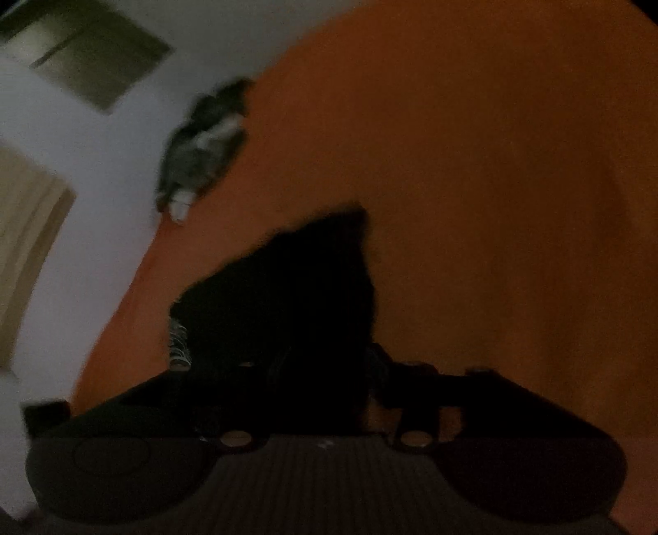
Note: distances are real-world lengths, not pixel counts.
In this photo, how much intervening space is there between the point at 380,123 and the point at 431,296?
25.1 cm

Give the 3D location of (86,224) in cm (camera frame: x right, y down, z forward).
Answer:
(-79.2, -19.1, 73.9)

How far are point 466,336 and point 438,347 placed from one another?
2.0cm

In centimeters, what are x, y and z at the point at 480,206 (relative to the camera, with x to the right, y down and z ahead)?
(11.4, -5.9, 21.3)

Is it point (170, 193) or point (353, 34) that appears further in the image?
point (170, 193)

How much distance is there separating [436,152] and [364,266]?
0.135 m

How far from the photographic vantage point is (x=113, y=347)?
0.694 metres

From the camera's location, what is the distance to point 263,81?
88.8cm

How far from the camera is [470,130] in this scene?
247mm

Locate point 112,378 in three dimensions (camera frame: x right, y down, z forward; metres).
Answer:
(-0.563, 0.243, 0.611)

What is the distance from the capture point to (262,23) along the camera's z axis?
32.00 inches

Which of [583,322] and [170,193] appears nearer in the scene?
[583,322]

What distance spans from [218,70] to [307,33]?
45.6 centimetres

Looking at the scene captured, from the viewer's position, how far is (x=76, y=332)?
69.3cm

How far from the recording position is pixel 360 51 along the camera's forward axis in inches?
19.28

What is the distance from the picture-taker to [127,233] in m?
0.850

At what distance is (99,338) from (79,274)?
209 millimetres

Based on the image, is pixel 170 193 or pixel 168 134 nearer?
pixel 170 193

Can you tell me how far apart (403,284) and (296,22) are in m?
1.105

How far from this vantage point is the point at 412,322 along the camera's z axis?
0.210 m

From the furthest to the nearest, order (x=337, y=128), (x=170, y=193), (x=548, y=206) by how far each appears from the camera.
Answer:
(x=170, y=193)
(x=337, y=128)
(x=548, y=206)

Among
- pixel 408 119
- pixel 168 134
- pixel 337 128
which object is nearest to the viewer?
pixel 408 119

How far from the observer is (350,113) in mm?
407
